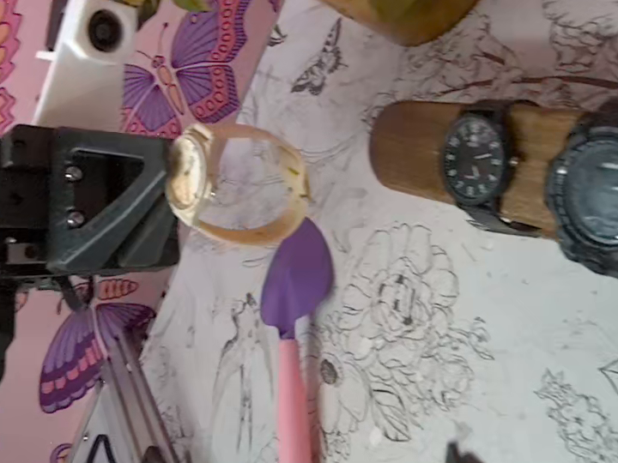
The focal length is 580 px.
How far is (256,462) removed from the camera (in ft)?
1.655

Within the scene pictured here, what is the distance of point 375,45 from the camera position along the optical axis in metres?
0.513

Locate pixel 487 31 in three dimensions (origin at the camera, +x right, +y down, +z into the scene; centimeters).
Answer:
(12.9, -13.6, 40.6)

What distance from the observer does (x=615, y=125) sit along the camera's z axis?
8.06 inches

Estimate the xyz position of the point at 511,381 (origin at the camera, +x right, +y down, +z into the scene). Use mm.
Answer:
(113, 76, 334)

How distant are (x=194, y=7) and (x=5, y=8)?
0.391 meters

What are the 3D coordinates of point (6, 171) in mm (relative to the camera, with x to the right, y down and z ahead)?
(-145, -28, 275)

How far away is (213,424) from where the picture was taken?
0.571 metres

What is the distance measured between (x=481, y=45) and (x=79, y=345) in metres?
0.644

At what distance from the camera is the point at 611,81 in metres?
0.323

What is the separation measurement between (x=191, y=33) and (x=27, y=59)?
0.645 feet

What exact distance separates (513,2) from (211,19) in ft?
1.461

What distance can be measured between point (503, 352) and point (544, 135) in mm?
139

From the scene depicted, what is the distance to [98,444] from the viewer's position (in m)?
0.762

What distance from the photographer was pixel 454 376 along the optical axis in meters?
0.365

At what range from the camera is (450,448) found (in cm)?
35.0

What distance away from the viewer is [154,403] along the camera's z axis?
2.247 ft
